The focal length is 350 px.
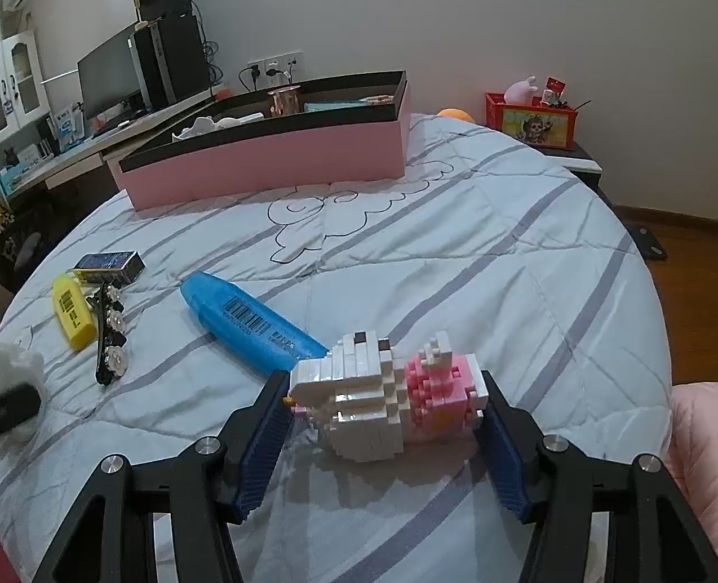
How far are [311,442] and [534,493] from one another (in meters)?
0.074

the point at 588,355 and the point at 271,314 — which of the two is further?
the point at 271,314

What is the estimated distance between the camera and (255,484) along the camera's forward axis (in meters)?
0.074

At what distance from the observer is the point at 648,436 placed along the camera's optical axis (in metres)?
0.082

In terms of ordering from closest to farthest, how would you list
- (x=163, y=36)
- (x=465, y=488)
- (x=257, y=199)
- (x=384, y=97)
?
(x=465, y=488)
(x=257, y=199)
(x=384, y=97)
(x=163, y=36)

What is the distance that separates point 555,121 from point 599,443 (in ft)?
4.141

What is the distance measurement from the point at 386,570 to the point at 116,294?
21.2 centimetres

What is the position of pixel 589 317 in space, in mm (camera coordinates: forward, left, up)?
(126, -99, -12)

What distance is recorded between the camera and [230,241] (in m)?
0.218

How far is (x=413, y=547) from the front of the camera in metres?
0.077

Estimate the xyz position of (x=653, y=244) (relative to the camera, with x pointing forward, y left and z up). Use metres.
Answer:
(1.146, -1.330, 0.216)

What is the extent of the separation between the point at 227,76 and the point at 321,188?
1.431 meters

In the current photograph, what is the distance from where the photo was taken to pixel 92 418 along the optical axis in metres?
0.122

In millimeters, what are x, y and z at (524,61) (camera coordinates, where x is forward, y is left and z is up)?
(1019, -629, 901)

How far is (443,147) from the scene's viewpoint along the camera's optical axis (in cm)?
28.7

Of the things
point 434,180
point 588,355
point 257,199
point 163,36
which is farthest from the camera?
point 163,36

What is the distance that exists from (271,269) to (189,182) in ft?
0.535

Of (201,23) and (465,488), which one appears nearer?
(465,488)

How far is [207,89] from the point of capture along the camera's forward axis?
117.5cm

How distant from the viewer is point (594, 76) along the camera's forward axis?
96.8 cm

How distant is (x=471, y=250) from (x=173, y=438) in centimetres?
16.4

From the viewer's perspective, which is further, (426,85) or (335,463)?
(426,85)

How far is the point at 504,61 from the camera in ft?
3.420
